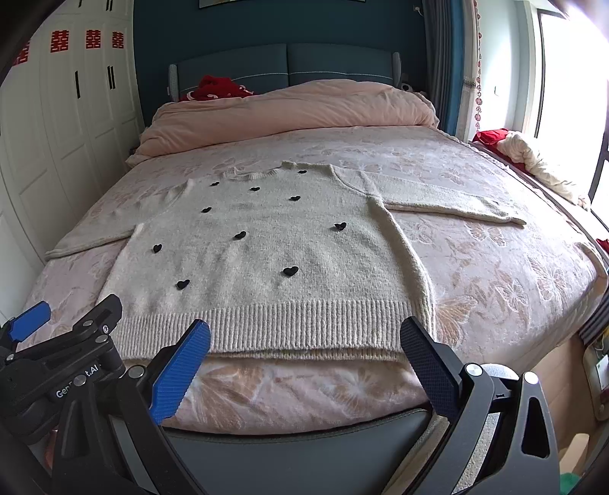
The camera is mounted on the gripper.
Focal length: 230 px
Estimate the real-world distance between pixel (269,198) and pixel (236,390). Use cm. Approx. 40.6 centimetres.
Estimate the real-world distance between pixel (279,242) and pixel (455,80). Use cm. Approx. 217.7 centimetres.
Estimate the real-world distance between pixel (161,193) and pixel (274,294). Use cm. Approx. 54.0 centimetres.
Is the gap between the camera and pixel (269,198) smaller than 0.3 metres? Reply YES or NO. NO.
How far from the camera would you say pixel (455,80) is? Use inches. Approx. 50.0 inches.
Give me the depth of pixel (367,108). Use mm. Approx. 1153 millimetres.
